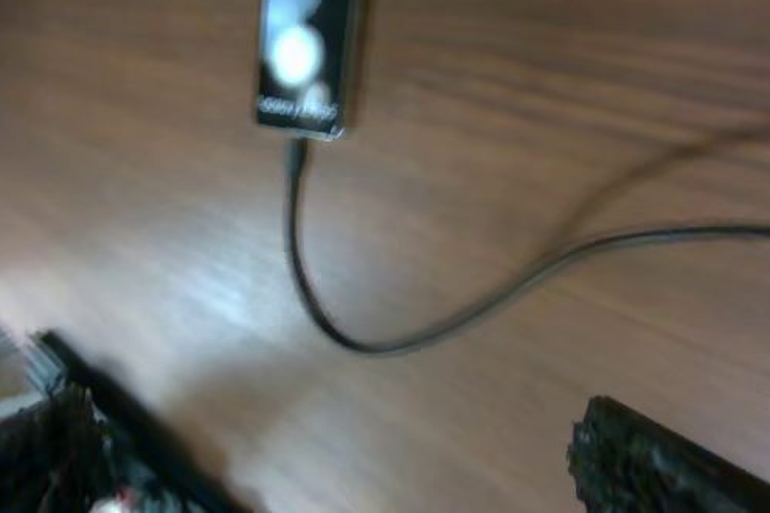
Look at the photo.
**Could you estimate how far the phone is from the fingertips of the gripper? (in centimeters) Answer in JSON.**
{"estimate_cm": 25.0}

